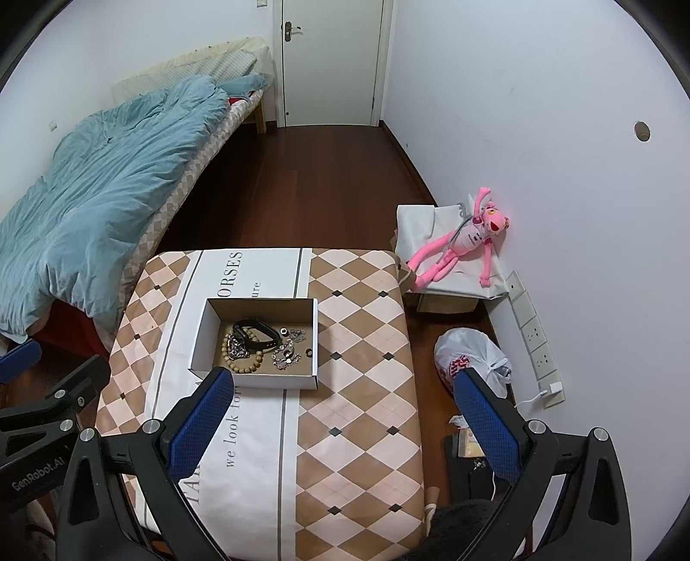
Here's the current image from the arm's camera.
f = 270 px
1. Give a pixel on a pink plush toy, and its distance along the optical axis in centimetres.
column 457, row 242, 85.4 cm
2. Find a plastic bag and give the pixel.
column 470, row 358
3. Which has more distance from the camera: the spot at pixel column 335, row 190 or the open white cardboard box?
The spot at pixel column 335, row 190.
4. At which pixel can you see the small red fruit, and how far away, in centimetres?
Not visible.
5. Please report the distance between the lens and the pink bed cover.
Not in the image.
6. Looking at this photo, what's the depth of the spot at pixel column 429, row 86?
106.9 cm.
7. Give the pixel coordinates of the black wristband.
column 255, row 335
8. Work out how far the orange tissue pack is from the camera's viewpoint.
No orange tissue pack visible.
